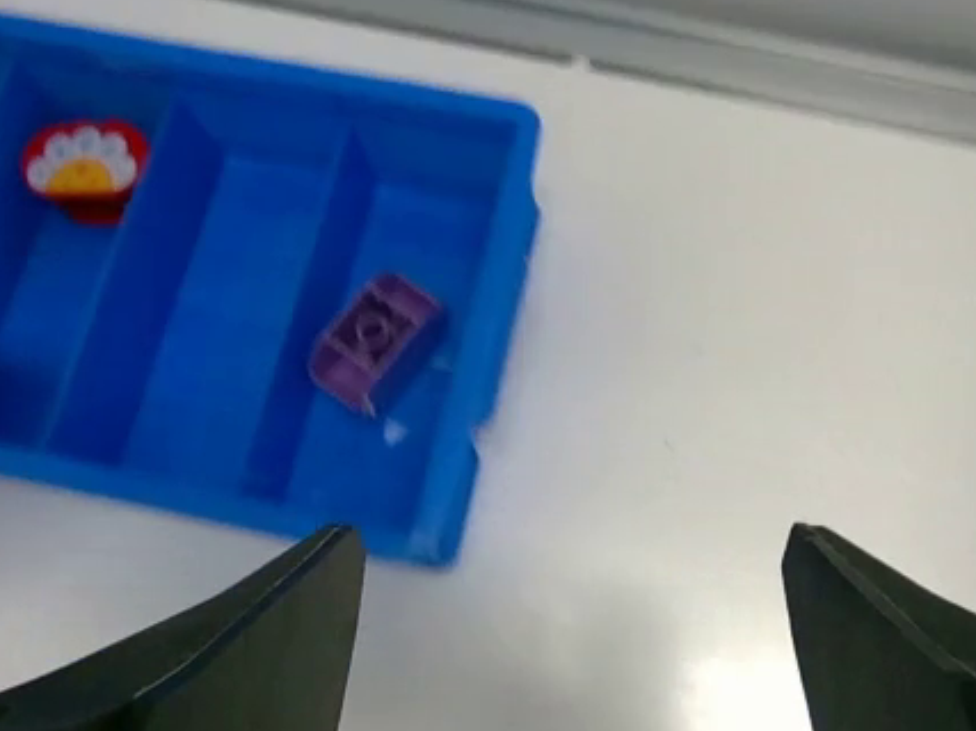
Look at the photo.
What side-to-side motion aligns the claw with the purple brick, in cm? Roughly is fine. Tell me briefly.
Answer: It comes to 9cm left.
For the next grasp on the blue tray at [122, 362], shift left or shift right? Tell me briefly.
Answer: Confirmed: left.
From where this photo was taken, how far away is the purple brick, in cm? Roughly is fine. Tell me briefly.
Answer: Its depth is about 40cm.
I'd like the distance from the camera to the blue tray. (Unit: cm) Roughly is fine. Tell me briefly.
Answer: Roughly 40cm from the viewpoint.
